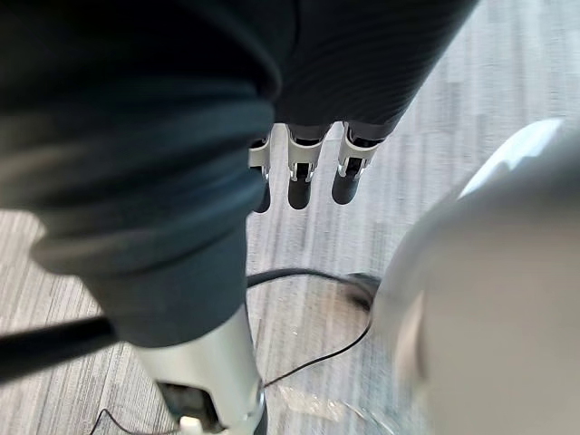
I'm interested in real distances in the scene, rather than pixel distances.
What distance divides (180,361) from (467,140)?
2.275 feet

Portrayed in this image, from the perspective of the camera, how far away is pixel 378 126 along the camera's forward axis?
10.4 centimetres

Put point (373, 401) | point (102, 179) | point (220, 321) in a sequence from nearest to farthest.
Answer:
point (102, 179), point (220, 321), point (373, 401)

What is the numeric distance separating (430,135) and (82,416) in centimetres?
121.0

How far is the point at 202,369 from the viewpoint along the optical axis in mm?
66

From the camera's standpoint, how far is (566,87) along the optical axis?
0.53m

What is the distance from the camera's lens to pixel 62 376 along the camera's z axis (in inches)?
34.70

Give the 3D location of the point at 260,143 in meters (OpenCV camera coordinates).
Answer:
(-0.010, -0.037, 0.117)

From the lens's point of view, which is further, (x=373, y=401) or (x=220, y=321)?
(x=373, y=401)

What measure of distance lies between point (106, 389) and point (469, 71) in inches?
49.39

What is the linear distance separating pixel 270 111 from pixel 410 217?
59.8cm

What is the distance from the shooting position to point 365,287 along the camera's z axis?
0.59m

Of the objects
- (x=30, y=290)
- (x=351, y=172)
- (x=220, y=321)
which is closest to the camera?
(x=220, y=321)

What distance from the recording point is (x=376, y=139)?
12.2cm

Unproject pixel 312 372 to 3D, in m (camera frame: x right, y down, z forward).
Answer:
(0.063, 0.311, 0.599)

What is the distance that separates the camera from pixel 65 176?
42mm

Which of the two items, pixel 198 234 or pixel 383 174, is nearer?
pixel 198 234

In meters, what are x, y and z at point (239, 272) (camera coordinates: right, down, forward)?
(-0.011, 0.011, 0.068)

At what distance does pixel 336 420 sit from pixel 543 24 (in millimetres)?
939

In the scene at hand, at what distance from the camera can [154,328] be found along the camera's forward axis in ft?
0.20

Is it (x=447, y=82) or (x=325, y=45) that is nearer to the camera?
(x=325, y=45)

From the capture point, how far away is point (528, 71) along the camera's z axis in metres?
0.56

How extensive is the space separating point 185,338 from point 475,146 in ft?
2.25
